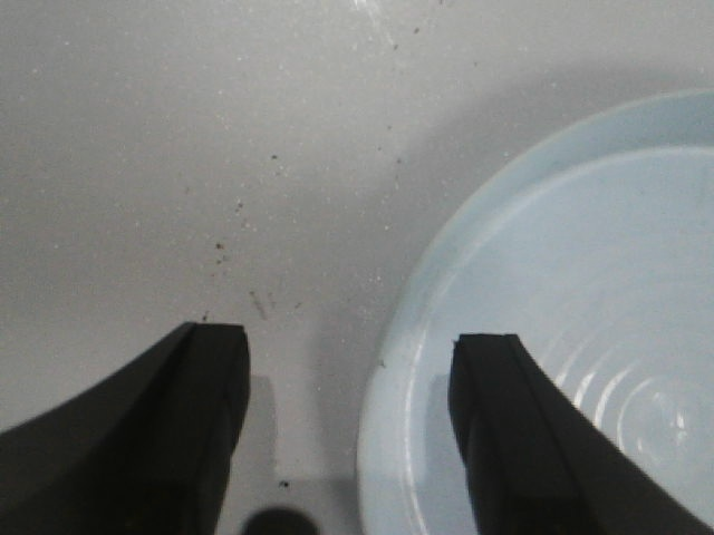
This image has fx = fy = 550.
### Need to know if the surface at (210, 449) is further from the camera than the surface at (153, 64).
[1] No
[2] Yes
1

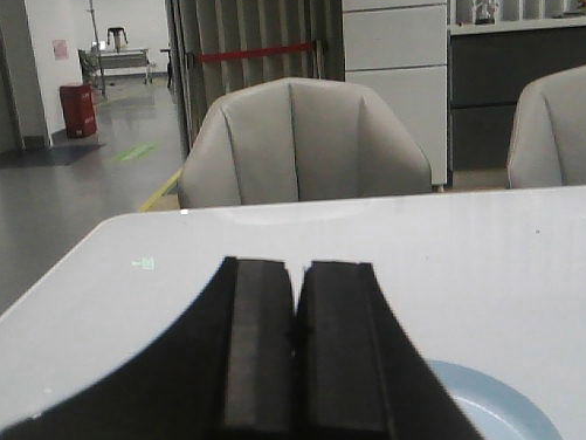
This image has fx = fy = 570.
### Need to know if the surface at (447, 309) is further from the camera than the surface at (180, 435).
[1] Yes
[2] No
1

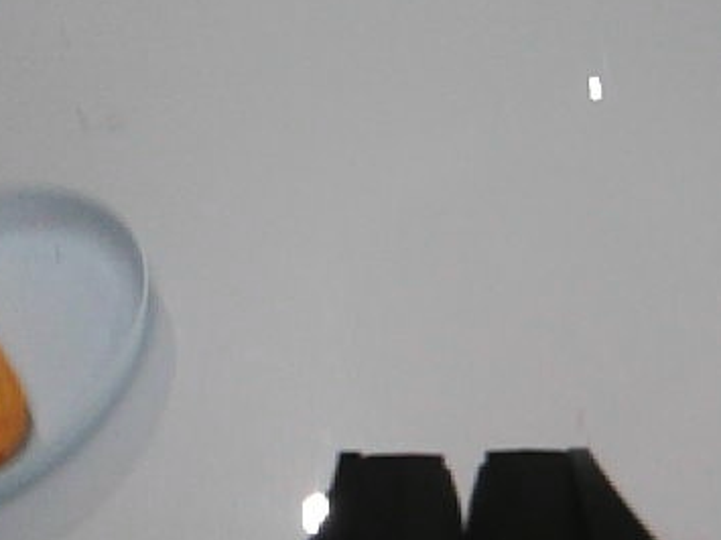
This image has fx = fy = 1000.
### Need to know if the surface at (289, 11) is further from the camera than the surface at (285, 135).
[1] No
[2] Yes
2

